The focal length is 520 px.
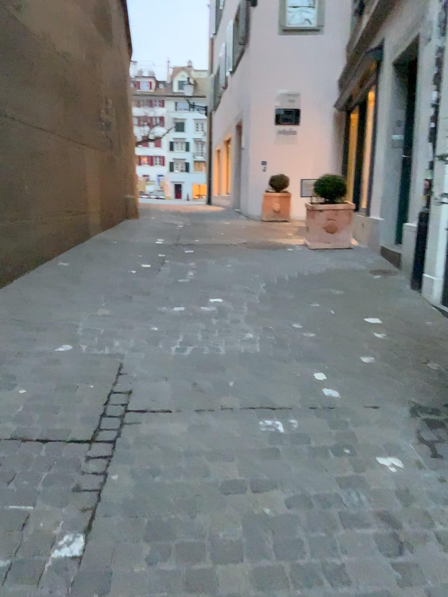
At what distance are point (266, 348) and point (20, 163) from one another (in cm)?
299

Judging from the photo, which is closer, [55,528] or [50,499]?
[55,528]

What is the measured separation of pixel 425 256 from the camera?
423cm

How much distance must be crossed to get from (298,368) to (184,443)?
982mm

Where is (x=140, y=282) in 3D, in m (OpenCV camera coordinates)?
(-0.77, -0.14, 4.78)

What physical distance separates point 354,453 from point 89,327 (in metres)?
2.10

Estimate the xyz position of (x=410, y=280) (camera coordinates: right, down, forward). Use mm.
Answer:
(1601, -154, 4442)

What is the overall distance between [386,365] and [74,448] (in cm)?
178

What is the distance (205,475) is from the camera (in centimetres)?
199

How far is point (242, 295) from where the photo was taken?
14.4 feet

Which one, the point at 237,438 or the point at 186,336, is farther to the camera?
the point at 186,336

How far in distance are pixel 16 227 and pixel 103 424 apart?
2.86 m

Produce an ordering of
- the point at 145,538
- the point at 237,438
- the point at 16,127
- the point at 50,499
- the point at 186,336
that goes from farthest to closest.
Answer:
the point at 16,127 > the point at 186,336 > the point at 237,438 > the point at 50,499 > the point at 145,538

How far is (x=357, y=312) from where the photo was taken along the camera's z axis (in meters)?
3.96

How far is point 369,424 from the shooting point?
235 cm

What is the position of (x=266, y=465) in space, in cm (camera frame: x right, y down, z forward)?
(17, 65, 204)

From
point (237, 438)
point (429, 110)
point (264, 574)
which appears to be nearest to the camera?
point (264, 574)

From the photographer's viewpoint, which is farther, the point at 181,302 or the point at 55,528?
the point at 181,302

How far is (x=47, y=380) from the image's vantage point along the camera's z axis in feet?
9.02

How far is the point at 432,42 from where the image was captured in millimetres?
3935

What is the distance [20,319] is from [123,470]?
1.99m

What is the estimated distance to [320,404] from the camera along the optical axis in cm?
253

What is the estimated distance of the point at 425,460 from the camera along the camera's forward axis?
2.07m
